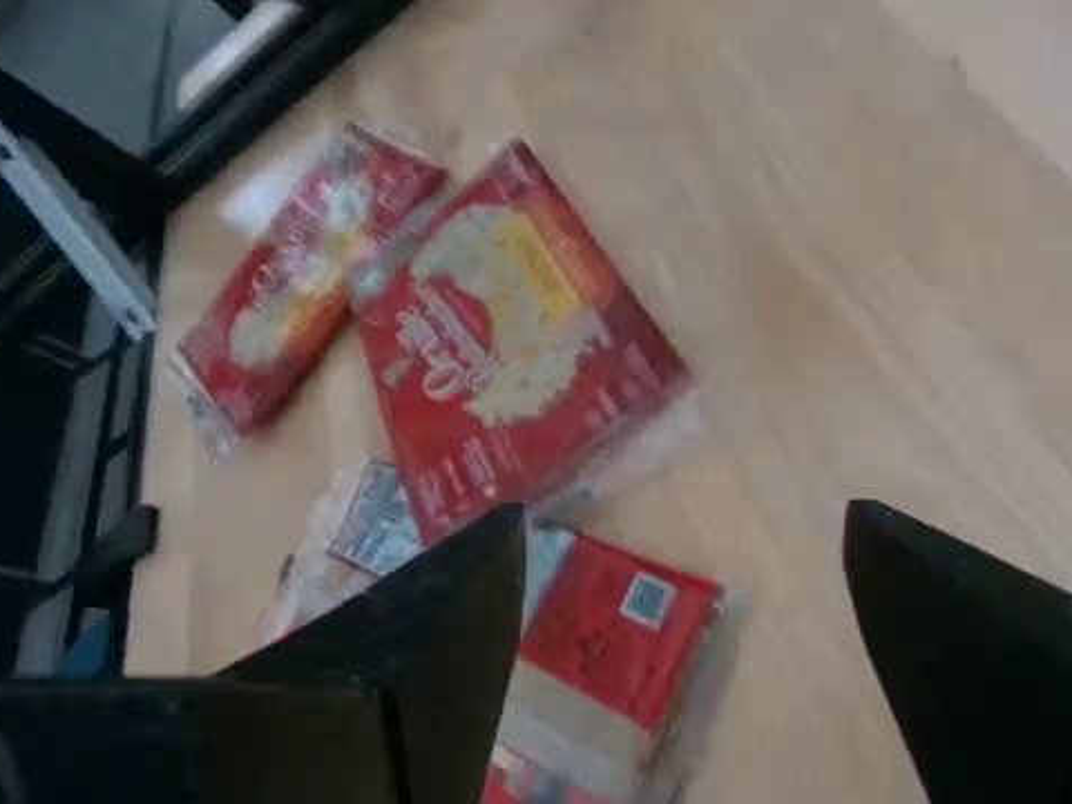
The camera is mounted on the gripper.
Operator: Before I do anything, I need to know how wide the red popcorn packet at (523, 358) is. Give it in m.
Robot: About 0.104 metres
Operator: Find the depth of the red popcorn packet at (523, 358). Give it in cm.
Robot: About 25.8 centimetres
